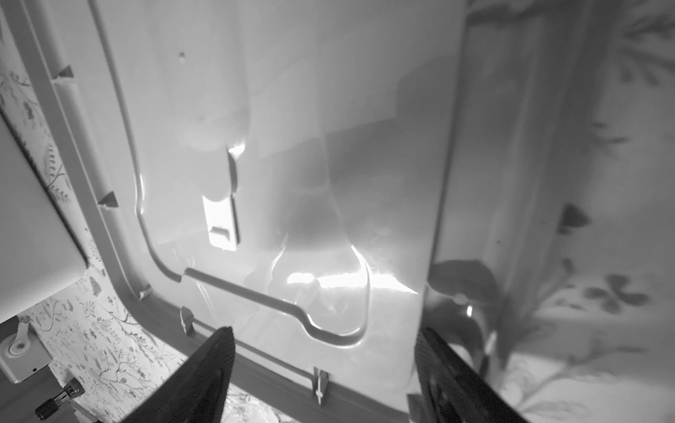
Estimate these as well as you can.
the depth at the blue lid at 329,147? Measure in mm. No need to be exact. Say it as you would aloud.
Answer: Eighty-six millimetres
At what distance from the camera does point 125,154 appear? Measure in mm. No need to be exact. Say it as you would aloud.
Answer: One hundred thirty-eight millimetres
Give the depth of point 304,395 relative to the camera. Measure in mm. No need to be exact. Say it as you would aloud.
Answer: One hundred thirty-five millimetres
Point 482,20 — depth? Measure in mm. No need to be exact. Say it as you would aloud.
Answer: Sixty-one millimetres
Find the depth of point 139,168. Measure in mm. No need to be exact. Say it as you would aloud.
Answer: One hundred thirty-seven millimetres
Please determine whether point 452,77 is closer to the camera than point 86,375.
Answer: Yes
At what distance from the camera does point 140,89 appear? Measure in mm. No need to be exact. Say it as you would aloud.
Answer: One hundred fourteen millimetres
